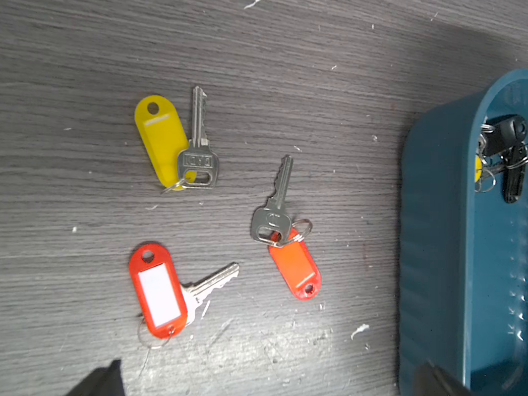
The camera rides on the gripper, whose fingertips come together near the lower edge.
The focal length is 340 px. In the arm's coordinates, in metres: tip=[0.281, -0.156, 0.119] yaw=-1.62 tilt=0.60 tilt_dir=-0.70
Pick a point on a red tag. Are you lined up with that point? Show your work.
Red tag: at (150, 265)
Spot straight below the gripper: (188, 293)
Error right in the image ~ -0.021 m
Error up in the image ~ 0.017 m
Image right, in the arm's axes = (cos(yaw), sin(yaw)) = (cos(-1.62), sin(-1.62)) = (-0.049, -0.999)
Image up, in the arm's axes = (-sin(yaw), cos(yaw)) = (0.999, -0.049)
Move = error right * image right + error up * image up = -0.021 * (-0.049, -0.999) + 0.017 * (0.999, -0.049) = (0.018, 0.020) m
Goal = tip + move = (0.281, -0.156) + (0.018, 0.020) = (0.299, -0.136) m
Length of the move = sqrt(0.018**2 + 0.020**2) = 0.027 m
Lined up (within 0.02 m)? 0.027 >= 0.02, so no
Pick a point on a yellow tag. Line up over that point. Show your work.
Yellow tag: at (160, 126)
Spot straight below the gripper: (188, 293)
Error right in the image ~ -0.016 m
Error up in the image ~ 0.086 m
Image right, in the arm's axes = (cos(yaw), sin(yaw)) = (cos(-1.62), sin(-1.62)) = (-0.049, -0.999)
Image up, in the arm's axes = (-sin(yaw), cos(yaw)) = (0.999, -0.049)
Move = error right * image right + error up * image up = -0.016 * (-0.049, -0.999) + 0.086 * (0.999, -0.049) = (0.087, 0.012) m
Goal = tip + move = (0.281, -0.156) + (0.087, 0.012) = (0.368, -0.144) m
Length of the move = sqrt(0.087**2 + 0.012**2) = 0.088 m
Lined up before moving (within 0.02 m)? 0.088 >= 0.02, so no
